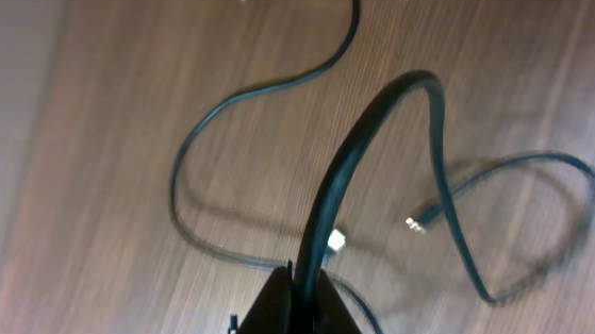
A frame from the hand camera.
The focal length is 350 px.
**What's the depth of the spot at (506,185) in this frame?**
254 millimetres.

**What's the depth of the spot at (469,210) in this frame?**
262 millimetres.

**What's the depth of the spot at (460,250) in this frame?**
263 millimetres.

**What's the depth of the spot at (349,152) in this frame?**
81 millimetres.

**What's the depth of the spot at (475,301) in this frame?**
259 millimetres.

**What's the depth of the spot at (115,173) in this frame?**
371 millimetres.

